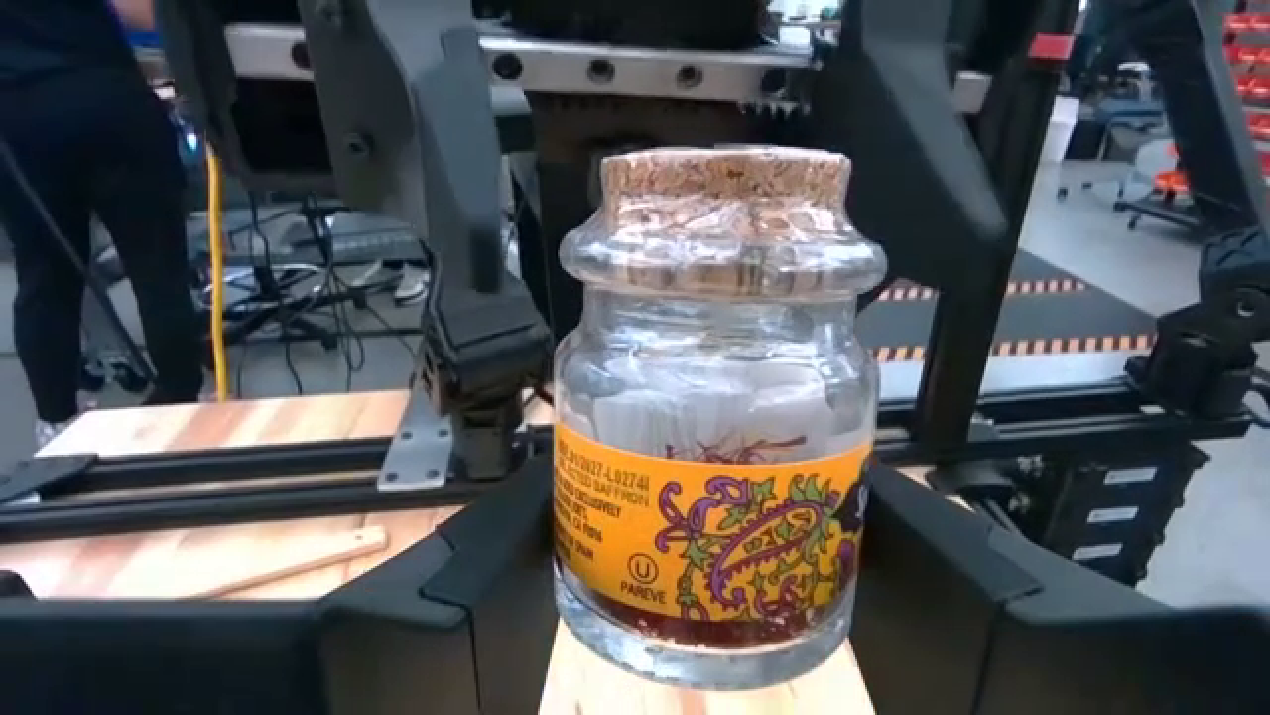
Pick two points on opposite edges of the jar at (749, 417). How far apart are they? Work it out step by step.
True size ≈ 3.6 cm
Endpoints: (557, 407), (874, 425)
Apparent size = sqrt((874 - 557)^2 + (425 - 407)^2) = 318 px
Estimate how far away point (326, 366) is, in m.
2.351
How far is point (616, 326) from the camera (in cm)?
7.0
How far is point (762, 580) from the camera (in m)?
0.069
